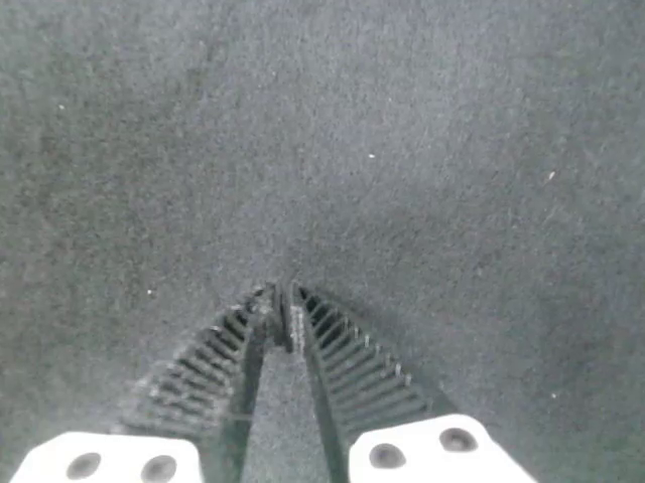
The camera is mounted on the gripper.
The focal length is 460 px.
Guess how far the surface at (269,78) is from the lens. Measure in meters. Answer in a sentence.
From the viewpoint of this photo, the surface at (269,78) is 0.117 meters away.
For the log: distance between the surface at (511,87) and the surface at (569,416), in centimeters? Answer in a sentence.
In the real scene, the surface at (511,87) and the surface at (569,416) are separated by 9.7 centimeters, point to point.
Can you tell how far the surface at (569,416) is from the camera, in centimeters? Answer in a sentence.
The distance between the lens and the surface at (569,416) is 13.7 centimeters.
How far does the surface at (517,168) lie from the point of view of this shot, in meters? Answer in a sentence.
The camera sees the surface at (517,168) at a depth of 0.123 meters.
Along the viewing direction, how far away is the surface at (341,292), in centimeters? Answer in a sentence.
The surface at (341,292) has a depth from the camera of 12.8 centimeters.
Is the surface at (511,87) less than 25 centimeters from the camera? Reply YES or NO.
YES.
